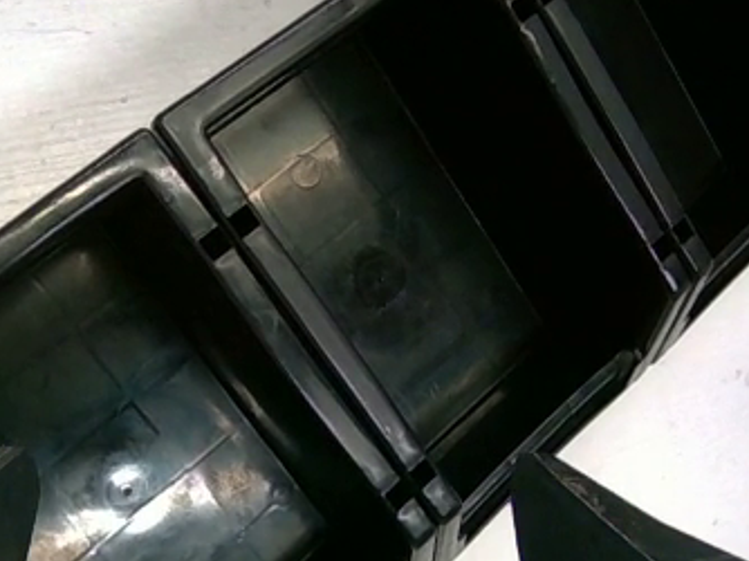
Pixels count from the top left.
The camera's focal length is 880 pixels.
The distance from the fingertips to the black three-compartment plastic tray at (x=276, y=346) is 0.094 m.
